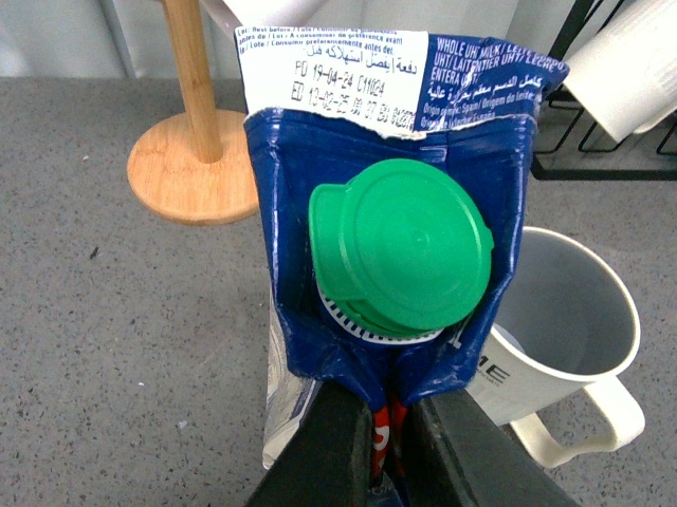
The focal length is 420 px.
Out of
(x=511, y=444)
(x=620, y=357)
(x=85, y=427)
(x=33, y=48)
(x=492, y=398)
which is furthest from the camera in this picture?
(x=33, y=48)

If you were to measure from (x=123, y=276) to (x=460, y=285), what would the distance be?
10.72 inches

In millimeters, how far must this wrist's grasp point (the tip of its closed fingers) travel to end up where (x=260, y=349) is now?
178

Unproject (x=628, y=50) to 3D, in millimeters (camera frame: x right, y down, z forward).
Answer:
(211, -153, 304)

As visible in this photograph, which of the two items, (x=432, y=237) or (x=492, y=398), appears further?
(x=492, y=398)

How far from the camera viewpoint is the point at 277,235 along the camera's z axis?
0.073 meters

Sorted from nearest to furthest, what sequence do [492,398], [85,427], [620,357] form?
1. [620,357]
2. [492,398]
3. [85,427]

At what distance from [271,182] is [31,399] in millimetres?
243

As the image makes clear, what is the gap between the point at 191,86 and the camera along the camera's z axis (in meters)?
0.287

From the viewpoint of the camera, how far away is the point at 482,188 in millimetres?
80

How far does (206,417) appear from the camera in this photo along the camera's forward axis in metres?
0.237

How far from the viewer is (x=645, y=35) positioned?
11.69 inches

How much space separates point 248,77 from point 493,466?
2.97 inches

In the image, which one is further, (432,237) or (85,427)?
(85,427)

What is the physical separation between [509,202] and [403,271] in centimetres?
2.5

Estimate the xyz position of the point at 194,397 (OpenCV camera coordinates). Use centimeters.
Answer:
(-8.3, 7.9, 24.3)

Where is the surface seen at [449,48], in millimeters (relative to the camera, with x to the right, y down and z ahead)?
(22, -42, 83)

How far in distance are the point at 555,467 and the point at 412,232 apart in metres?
0.235

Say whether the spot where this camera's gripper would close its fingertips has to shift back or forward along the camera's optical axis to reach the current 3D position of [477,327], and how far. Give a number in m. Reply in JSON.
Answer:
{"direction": "back", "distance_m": 0.028}

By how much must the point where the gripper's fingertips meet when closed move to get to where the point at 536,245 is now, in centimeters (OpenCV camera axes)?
(9.3, -2.6, 11.7)

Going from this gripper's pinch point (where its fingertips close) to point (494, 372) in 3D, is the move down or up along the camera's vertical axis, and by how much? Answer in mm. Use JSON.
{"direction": "down", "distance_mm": 32}

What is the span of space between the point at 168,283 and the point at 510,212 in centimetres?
25.7

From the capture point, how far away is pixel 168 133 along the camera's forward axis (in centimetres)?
36.1

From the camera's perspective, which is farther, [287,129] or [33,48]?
[33,48]

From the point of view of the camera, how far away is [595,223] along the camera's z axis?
36.8cm

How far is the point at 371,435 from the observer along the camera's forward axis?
7.4 centimetres

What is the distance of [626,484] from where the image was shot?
237mm
